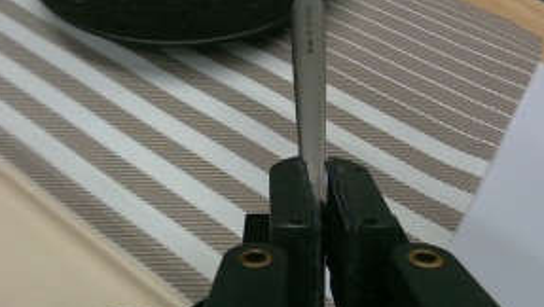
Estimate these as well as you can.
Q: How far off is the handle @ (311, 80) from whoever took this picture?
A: 13.2 centimetres
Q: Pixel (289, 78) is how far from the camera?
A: 23.5 centimetres
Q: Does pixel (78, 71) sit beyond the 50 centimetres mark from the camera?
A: no
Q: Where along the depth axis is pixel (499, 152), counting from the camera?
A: 20.8 centimetres
